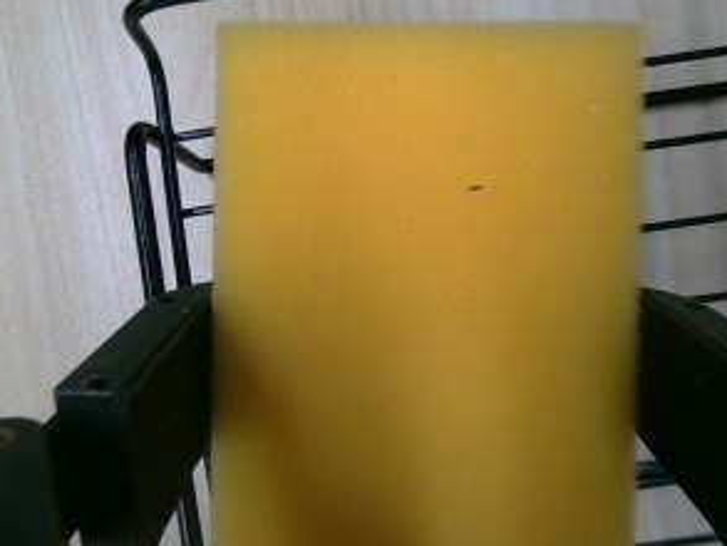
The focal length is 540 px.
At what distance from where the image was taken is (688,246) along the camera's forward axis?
150mm

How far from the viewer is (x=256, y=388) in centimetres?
7.4

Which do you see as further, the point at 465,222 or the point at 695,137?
the point at 695,137

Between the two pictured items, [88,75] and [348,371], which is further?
[88,75]

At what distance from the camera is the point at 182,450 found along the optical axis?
7.5 cm

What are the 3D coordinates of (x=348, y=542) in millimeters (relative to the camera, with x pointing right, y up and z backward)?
(-2, -36, -72)

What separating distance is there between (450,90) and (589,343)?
0.140 ft

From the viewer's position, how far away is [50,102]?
15.7 cm

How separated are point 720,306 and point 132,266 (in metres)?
0.168

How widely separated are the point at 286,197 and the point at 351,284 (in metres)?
0.021

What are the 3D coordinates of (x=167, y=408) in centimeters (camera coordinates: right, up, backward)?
(-2.5, -1.7, -7.0)

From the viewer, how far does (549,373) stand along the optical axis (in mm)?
72

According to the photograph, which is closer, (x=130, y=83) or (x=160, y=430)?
(x=160, y=430)

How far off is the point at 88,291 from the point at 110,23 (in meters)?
0.078

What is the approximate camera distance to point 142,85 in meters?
0.156

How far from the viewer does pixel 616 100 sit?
0.084 metres

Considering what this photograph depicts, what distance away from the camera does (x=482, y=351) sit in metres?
0.071
